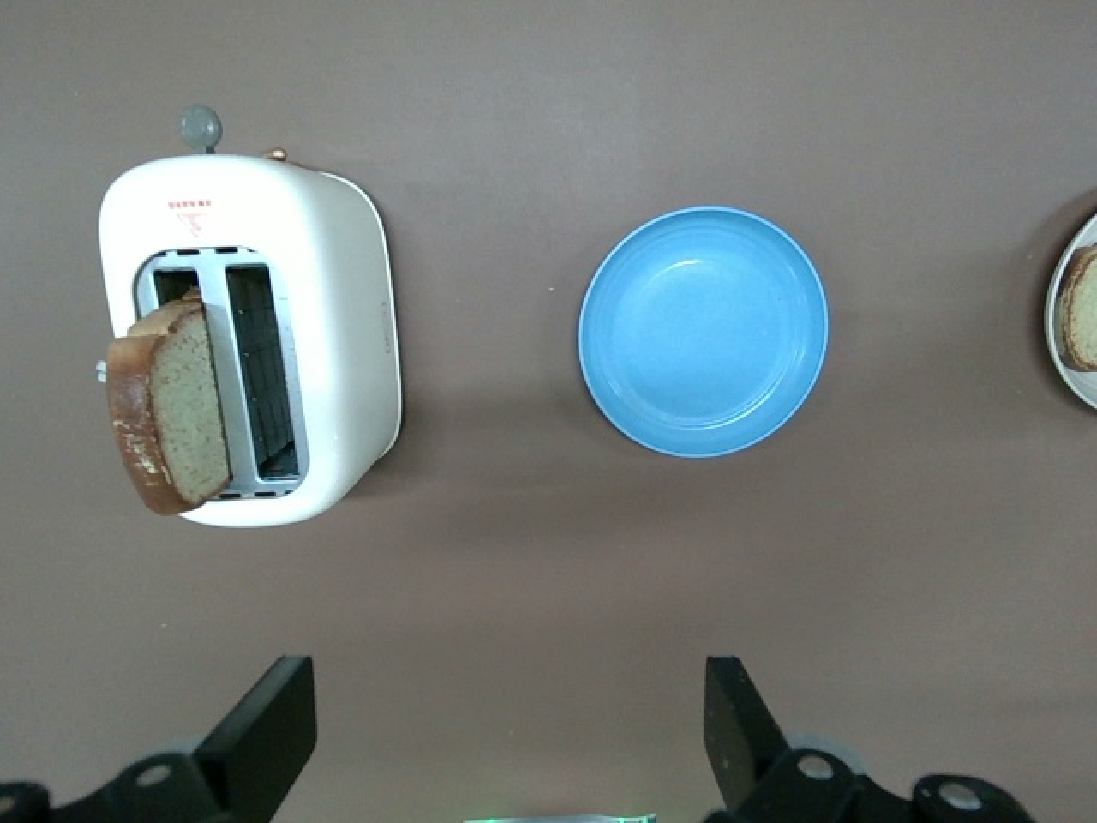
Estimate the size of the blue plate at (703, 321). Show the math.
Real span ~ 19.7 cm
Opposite edges: (578, 332), (827, 332)
Span in the image = 827 - 578 = 249 px
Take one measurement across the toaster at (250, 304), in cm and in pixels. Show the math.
Real span ~ 21.5 cm
Opposite edges: (232, 157), (278, 524)
Span in the image = sqrt((278 - 232)**2 + (524 - 157)**2) = 370 px
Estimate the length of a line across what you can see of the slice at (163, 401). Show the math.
Real span ~ 10.5 cm
Opposite edges: (150, 315), (181, 511)
Span in the image = sqrt((181 - 150)**2 + (511 - 315)**2) = 198 px
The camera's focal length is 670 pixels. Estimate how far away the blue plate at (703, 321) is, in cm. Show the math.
Distance from the camera = focal length * real span / span in the image = 670 * 19.7 / 249 = 53.0 cm
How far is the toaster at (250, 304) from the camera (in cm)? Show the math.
Distance from the camera = focal length * real span / span in the image = 670 * 21.5 / 370 = 38.9 cm
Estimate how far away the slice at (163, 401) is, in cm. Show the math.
Distance from the camera = focal length * real span / span in the image = 670 * 10.5 / 198 = 35.5 cm
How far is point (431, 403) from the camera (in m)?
0.56
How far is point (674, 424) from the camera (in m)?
0.56
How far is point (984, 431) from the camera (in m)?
0.57
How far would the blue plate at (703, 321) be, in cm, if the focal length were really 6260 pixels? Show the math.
Distance from the camera = focal length * real span / span in the image = 6260 * 19.7 / 249 = 495.3 cm
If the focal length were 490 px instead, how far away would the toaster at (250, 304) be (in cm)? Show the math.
Distance from the camera = focal length * real span / span in the image = 490 * 21.5 / 370 = 28.5 cm
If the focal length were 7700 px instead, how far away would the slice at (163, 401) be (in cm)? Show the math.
Distance from the camera = focal length * real span / span in the image = 7700 * 10.5 / 198 = 408.3 cm
